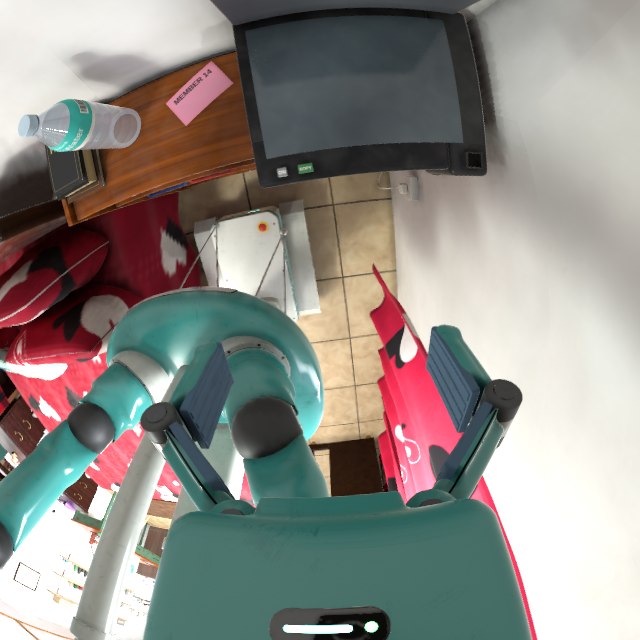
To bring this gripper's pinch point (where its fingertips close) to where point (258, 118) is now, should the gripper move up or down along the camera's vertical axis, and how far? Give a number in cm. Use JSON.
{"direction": "up", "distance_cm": 31.3}

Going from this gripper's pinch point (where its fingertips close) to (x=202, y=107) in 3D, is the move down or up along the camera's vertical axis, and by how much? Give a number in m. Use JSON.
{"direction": "up", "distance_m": 0.434}

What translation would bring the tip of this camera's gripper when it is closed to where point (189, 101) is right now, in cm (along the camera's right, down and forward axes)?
(-26.2, -45.0, 29.1)

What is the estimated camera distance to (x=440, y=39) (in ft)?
0.911

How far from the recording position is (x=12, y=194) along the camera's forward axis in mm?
606

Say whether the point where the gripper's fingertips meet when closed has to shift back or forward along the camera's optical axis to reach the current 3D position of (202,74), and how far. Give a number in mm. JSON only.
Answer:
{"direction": "forward", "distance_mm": 264}

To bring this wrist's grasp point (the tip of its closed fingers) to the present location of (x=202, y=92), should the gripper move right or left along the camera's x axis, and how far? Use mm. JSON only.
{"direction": "left", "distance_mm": 234}

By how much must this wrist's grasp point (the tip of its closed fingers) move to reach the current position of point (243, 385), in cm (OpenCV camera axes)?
(-12.6, 8.8, 31.5)

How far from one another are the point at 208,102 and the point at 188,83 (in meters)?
0.068

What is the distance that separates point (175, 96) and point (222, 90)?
0.102 meters

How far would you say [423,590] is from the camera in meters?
0.031

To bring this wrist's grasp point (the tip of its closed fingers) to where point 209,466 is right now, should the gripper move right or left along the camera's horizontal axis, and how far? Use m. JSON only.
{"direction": "left", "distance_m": 0.035}

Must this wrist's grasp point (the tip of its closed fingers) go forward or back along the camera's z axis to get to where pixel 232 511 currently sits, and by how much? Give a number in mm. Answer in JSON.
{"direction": "back", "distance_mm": 77}

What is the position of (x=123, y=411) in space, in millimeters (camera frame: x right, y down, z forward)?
(-395, 184, 477)

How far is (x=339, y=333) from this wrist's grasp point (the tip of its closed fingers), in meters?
1.501

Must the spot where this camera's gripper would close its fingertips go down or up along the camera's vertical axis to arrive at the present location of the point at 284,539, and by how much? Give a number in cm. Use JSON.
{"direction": "down", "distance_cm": 2.4}

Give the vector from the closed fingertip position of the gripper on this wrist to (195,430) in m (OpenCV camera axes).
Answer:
(-0.051, 0.025, -0.037)

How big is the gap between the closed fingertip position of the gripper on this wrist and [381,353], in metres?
1.495

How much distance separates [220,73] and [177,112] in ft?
0.382

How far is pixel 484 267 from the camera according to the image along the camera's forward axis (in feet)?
1.841
